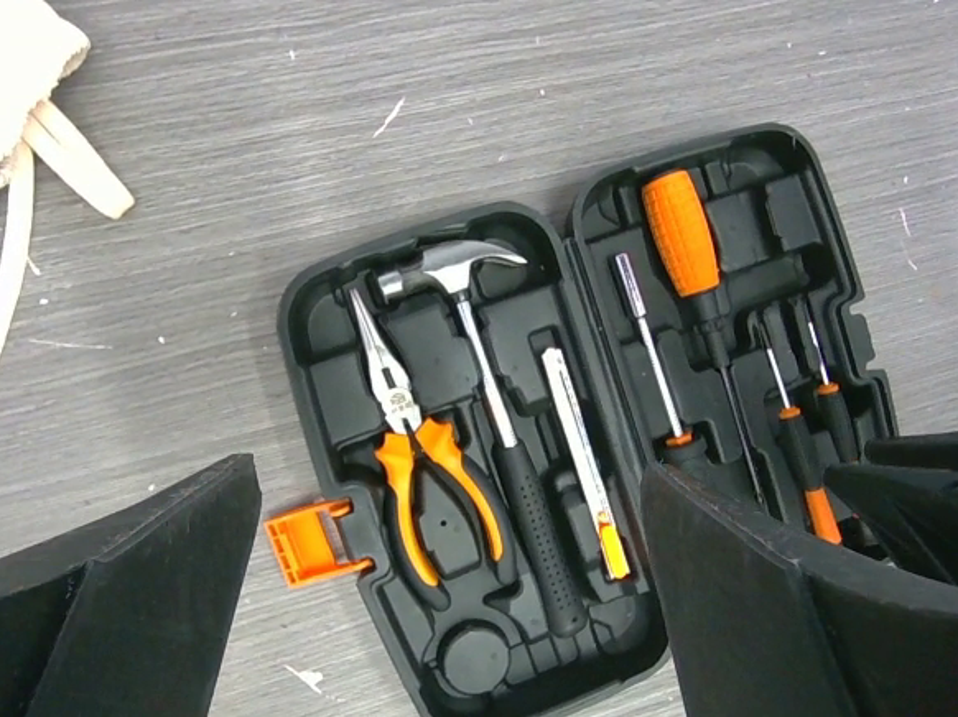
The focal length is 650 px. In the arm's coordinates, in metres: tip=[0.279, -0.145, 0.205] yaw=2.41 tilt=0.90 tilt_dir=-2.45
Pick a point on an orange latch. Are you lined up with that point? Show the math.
Orange latch: pixel (298, 538)
Going straight down, the gripper lands at: (387, 432)
Gap right in the picture ≈ -0.042 m
Gap up in the picture ≈ -0.055 m
Picture right, in the arm's axes = (cos(yaw), sin(yaw)) = (cos(2.41), sin(2.41)) = (-0.744, 0.668)
Picture up, in the arm's axes = (-sin(yaw), cos(yaw)) = (-0.668, -0.744)
Move = gap right × picture right + gap up × picture up = -0.042 × (-0.744, 0.668) + (-0.055) × (-0.668, -0.744) = (0.068, 0.013) m
Target = tip + move = (0.279, -0.145) + (0.068, 0.013) = (0.347, -0.132) m
Length of the move = √(0.068² + 0.013²) = 0.069 m
Lined up (within 0.02 m)? 0.069 ≥ 0.02, so no
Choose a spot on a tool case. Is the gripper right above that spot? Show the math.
Tool case: pixel (484, 670)
Going straight down, the gripper lands at: (387, 432)
Gap right in the picture ≈ 0.052 m
Gap up in the picture ≈ -0.122 m
Picture right, in the arm's axes = (cos(yaw), sin(yaw)) = (cos(2.41), sin(2.41)) = (-0.744, 0.668)
Picture up, in the arm's axes = (-sin(yaw), cos(yaw)) = (-0.668, -0.744)
Move = gap right × picture right + gap up × picture up = 0.052 × (-0.744, 0.668) + (-0.122) × (-0.668, -0.744) = (0.043, 0.126) m
Target = tip + move = (0.279, -0.145) + (0.043, 0.126) = (0.322, -0.019) m
Length of the move = √(0.043² + 0.126²) = 0.133 m
Lined up (within 0.02 m)? 0.133 ≥ 0.02, so no
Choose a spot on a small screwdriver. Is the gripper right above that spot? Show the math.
Small screwdriver: pixel (795, 439)
Going straight down, the gripper lands at: (387, 432)
Gap right in the picture ≈ 0.219 m
Gap up in the picture ≈ -0.003 m
Picture right, in the arm's axes = (cos(yaw), sin(yaw)) = (cos(2.41), sin(2.41)) = (-0.744, 0.668)
Picture up, in the arm's axes = (-sin(yaw), cos(yaw)) = (-0.668, -0.744)
Move = gap right × picture right + gap up × picture up = 0.219 × (-0.744, 0.668) + (-0.003) × (-0.668, -0.744) = (-0.161, 0.149) m
Target = tip + move = (0.279, -0.145) + (-0.161, 0.149) = (0.118, 0.004) m
Length of the move = √((-0.161)² + 0.149²) = 0.219 m
Lined up (within 0.02 m)? 0.219 ≥ 0.02, so no
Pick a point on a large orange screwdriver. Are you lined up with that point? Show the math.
Large orange screwdriver: pixel (678, 222)
Going straight down, the gripper lands at: (387, 432)
Gap right in the picture ≈ 0.145 m
Gap up in the picture ≈ 0.107 m
Picture right, in the arm's axes = (cos(yaw), sin(yaw)) = (cos(2.41), sin(2.41)) = (-0.744, 0.668)
Picture up, in the arm's axes = (-sin(yaw), cos(yaw)) = (-0.668, -0.744)
Move = gap right × picture right + gap up × picture up = 0.145 × (-0.744, 0.668) + 0.107 × (-0.668, -0.744) = (-0.179, 0.017) m
Target = tip + move = (0.279, -0.145) + (-0.179, 0.017) = (0.100, -0.128) m
Length of the move = √((-0.179)² + 0.017²) = 0.180 m
Lined up (within 0.02 m)? 0.180 ≥ 0.02, so no
